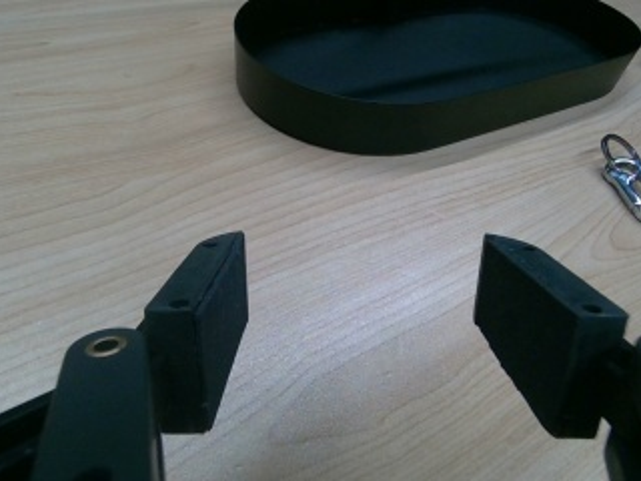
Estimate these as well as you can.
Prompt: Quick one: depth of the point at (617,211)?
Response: 21.5 centimetres

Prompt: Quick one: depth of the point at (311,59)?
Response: 28.7 centimetres

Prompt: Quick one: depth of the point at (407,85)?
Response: 27.6 centimetres

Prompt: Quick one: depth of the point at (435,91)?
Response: 27.4 centimetres

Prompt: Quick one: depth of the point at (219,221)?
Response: 18.5 centimetres

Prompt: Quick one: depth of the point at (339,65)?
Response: 28.5 centimetres

